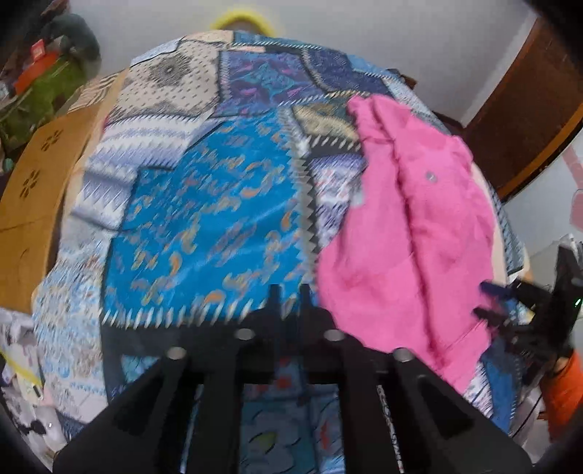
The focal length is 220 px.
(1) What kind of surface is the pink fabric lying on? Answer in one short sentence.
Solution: It is lying on a bed with a patterned, patchwork-style cover.
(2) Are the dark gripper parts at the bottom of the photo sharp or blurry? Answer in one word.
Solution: Blurry
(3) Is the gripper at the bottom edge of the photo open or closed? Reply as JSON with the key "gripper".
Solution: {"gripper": "open"}
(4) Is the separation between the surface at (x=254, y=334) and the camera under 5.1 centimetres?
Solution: nope
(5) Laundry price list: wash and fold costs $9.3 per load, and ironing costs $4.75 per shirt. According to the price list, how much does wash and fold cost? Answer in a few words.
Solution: $9.3 per load
